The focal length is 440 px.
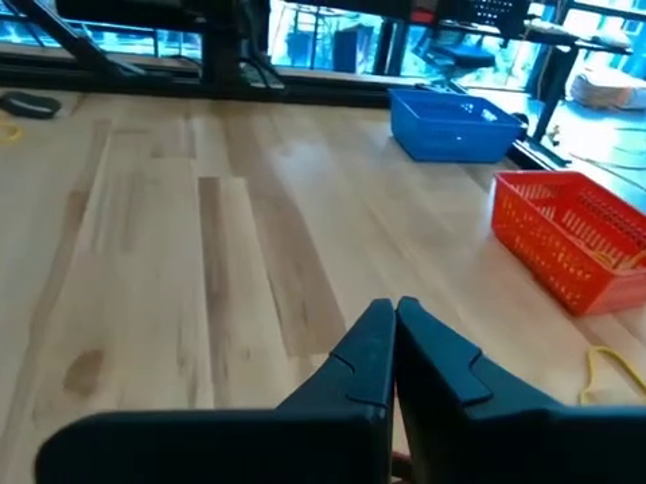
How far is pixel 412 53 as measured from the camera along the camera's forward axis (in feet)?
10.86

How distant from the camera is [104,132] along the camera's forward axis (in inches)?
19.14

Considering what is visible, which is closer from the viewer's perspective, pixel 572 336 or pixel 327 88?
pixel 572 336

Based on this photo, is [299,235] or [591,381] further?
[299,235]

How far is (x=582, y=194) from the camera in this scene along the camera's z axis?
0.42 metres

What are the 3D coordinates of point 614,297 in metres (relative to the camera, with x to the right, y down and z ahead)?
(0.223, 0.043, 0.316)

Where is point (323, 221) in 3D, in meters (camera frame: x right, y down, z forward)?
(0.002, -0.019, 0.398)

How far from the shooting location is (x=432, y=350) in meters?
0.07

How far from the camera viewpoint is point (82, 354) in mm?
255

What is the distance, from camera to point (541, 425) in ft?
0.12

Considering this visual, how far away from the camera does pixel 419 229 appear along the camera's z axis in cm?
40.8

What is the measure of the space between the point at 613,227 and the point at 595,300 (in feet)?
0.40

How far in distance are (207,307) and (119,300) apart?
0.182 feet

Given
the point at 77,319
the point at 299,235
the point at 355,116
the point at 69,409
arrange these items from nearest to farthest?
the point at 69,409
the point at 77,319
the point at 299,235
the point at 355,116

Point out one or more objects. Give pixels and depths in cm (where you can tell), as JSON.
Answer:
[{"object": "yellow band", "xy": [618, 377]}, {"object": "red basket", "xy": [591, 242]}, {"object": "blue basket", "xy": [456, 123], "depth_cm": 50.3}]

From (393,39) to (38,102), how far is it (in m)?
2.90

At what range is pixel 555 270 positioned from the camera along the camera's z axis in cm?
34.2

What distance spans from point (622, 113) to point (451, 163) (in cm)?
479.3
